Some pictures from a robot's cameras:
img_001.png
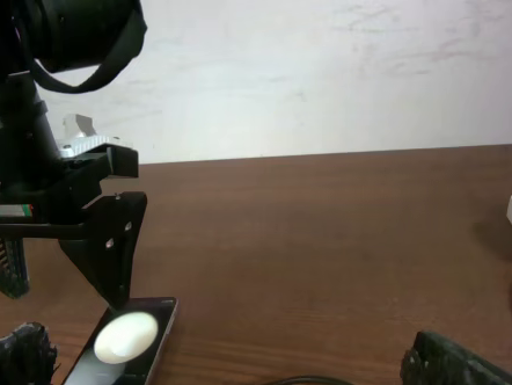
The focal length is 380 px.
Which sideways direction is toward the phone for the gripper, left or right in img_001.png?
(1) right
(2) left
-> 2
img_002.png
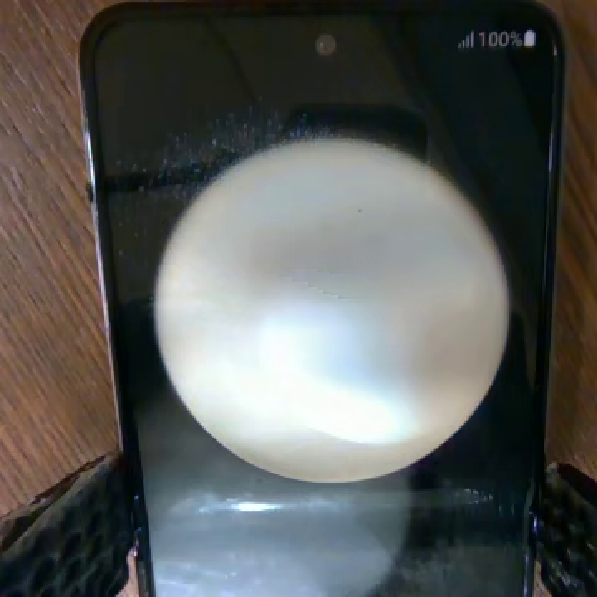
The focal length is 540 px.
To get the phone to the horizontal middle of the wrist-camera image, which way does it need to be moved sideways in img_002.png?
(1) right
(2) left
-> 2
